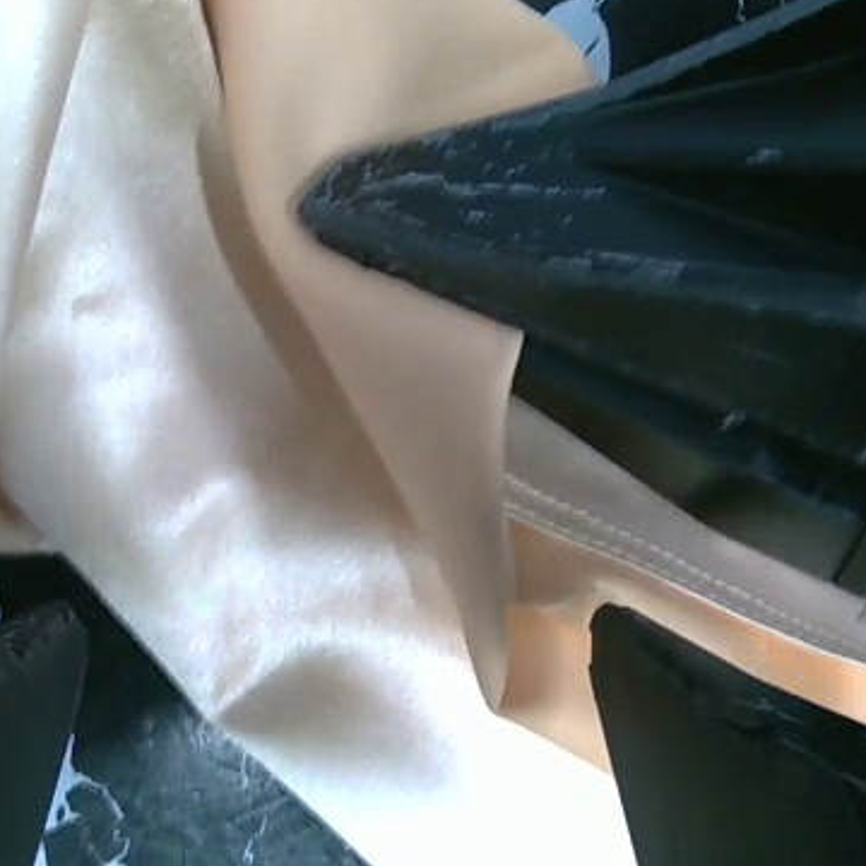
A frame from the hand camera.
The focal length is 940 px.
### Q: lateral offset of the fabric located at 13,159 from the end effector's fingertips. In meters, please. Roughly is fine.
left 0.04 meters

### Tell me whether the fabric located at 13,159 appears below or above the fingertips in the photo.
above

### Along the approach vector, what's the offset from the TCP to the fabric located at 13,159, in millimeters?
34 millimeters

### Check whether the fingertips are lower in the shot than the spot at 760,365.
yes

